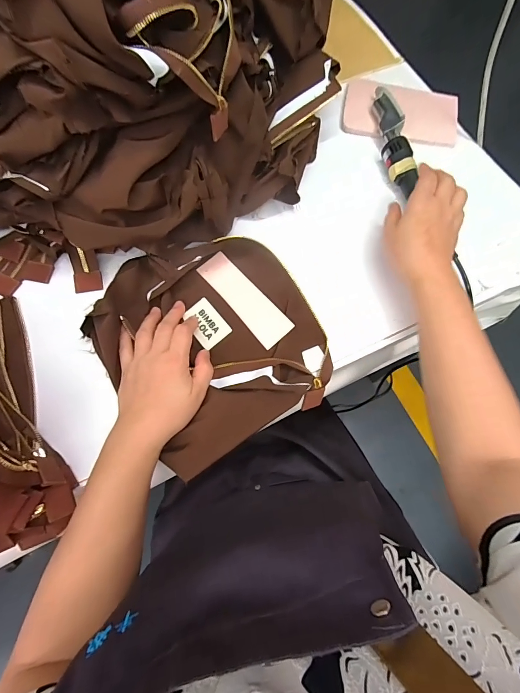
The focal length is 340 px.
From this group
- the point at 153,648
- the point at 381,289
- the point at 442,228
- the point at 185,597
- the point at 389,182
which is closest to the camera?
the point at 153,648

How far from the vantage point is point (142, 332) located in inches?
15.75

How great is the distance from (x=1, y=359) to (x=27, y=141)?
24.0 cm

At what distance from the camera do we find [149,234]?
15.20 inches

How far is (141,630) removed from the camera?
23.6cm

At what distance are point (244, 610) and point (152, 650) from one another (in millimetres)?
62

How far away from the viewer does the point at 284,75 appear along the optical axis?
0.469 metres

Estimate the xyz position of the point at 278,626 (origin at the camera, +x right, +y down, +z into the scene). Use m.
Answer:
(0.012, 0.175, 0.214)

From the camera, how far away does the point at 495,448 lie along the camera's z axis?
31.0 centimetres

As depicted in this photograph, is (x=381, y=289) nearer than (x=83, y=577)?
No

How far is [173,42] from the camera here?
319 millimetres

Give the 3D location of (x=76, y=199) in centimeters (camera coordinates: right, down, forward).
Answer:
(-19.4, -15.6, 36.1)

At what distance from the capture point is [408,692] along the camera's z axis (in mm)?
170

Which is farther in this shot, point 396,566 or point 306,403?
point 306,403

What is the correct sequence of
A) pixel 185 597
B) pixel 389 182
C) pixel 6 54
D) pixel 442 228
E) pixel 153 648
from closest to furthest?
pixel 153 648 < pixel 185 597 < pixel 6 54 < pixel 442 228 < pixel 389 182

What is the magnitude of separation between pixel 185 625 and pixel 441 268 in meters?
0.398

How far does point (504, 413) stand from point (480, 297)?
0.647 ft

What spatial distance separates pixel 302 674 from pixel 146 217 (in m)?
0.429

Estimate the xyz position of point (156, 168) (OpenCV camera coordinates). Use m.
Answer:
(-0.121, -0.207, 0.396)

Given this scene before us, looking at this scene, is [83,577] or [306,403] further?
[306,403]

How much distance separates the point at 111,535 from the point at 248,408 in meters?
0.176

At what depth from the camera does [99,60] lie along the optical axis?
301 mm

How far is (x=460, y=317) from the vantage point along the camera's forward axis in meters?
0.353
